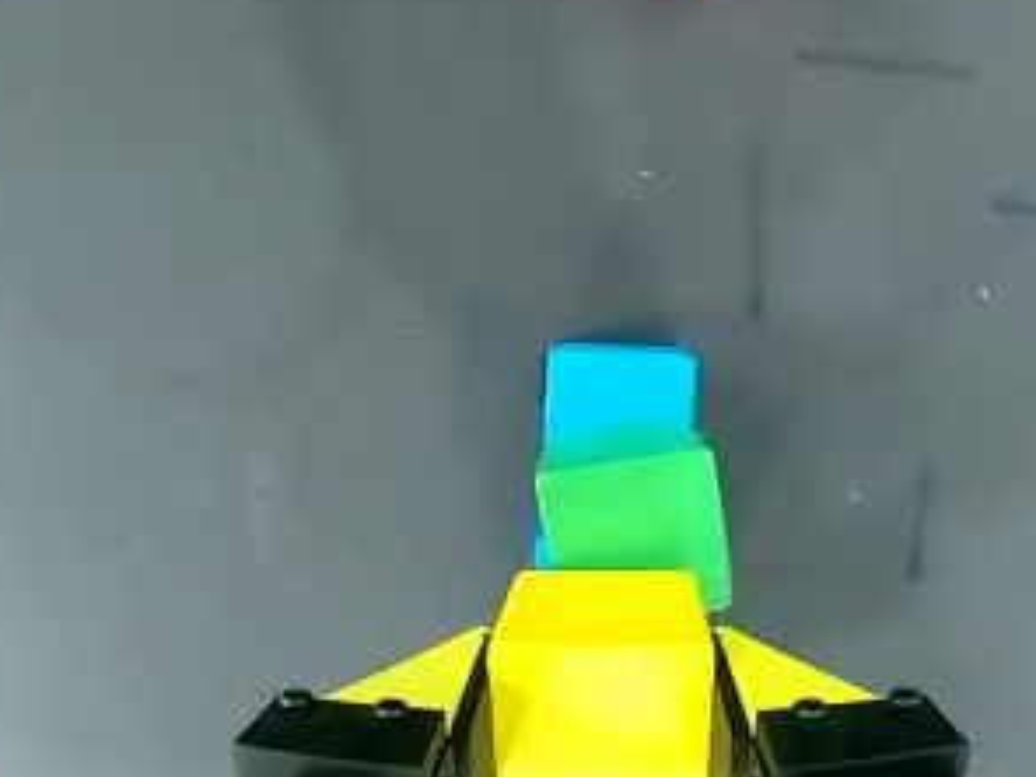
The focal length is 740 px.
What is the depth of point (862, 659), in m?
0.187
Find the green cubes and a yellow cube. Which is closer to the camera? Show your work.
Green cubes: pixel (631, 512), depth ~ 12.1 cm
Yellow cube: pixel (600, 684), depth ~ 8.7 cm
Depths: 8.7 < 12.1
Closer to the camera: yellow cube
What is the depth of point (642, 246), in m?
0.175
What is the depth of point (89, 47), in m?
0.162
